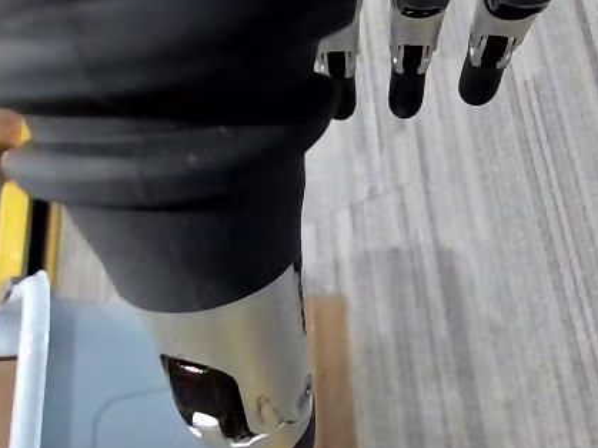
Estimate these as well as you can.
Camera-to-pixel x=411, y=296 range? I need it in cm. Format: JSON -> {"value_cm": 68.9}
Depth reading at pixel x=69, y=24? I need it in cm. Format: JSON -> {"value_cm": 4.9}
Is the distance from the camera to pixel x=187, y=301 greater than the distance to pixel x=403, y=316? Format: JSON -> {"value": false}
How far into the scene is pixel x=143, y=243, counting from the camera? I need it in cm. Format: JSON -> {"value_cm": 6.4}
Out of pixel x=421, y=411 and pixel x=304, y=384, which is closer in? Format: JSON -> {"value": "pixel x=304, y=384"}
